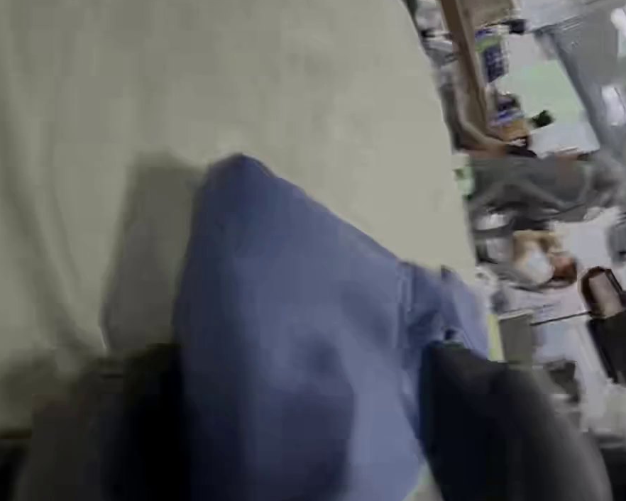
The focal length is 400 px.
measured depth of the spot at (475, 60): 1.5 meters
camera-to-spot at (622, 52) distance: 4.7 meters
the spot at (476, 180) camera distance: 1.3 meters
